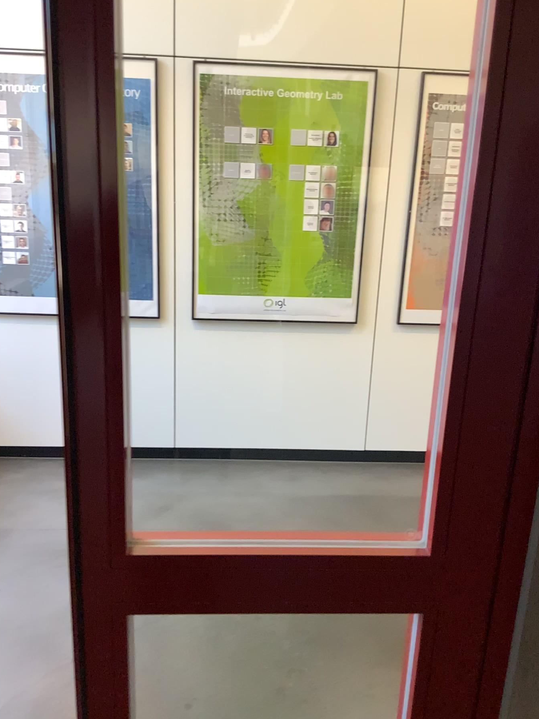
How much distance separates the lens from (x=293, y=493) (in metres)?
3.38

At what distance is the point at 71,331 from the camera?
769 millimetres

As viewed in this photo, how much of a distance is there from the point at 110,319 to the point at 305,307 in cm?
276

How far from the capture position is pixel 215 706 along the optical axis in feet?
6.51

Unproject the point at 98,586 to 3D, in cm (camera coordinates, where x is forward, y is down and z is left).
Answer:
(85, 30, 23)

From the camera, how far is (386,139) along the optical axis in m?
3.29

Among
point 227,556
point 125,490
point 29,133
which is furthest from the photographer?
point 29,133

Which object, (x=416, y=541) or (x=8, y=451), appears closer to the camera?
(x=416, y=541)

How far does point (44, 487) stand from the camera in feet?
10.8

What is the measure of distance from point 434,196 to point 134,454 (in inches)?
84.5

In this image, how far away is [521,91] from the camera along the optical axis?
71 cm

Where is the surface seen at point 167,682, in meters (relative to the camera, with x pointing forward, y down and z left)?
(2.05, 1.04, 0.33)

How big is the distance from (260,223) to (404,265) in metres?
0.82

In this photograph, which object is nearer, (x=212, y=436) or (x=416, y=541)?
(x=416, y=541)

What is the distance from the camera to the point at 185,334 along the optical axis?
3.40 m

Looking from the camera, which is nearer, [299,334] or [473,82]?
[473,82]

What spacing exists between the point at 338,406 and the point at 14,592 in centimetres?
196

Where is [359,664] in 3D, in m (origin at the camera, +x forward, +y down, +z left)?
(2.18, 1.04, -0.31)

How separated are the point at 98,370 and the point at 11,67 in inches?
115

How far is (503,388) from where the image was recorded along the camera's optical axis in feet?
2.65

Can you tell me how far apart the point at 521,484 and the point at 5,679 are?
187cm

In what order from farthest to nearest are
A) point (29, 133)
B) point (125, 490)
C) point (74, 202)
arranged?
point (29, 133) → point (125, 490) → point (74, 202)

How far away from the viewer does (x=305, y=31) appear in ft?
10.3
